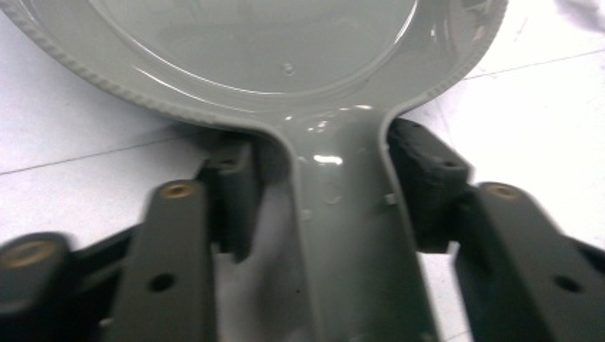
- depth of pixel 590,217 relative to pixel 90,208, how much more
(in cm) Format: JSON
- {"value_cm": 3.4}
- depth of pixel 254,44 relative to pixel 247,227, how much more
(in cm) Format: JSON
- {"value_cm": 3.6}
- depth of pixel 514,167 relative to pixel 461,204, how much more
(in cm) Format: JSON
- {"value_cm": 5.3}
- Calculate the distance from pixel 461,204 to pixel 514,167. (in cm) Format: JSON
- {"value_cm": 7.3}
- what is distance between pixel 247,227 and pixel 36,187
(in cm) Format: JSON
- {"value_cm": 6.8}
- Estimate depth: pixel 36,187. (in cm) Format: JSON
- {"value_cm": 9.3}
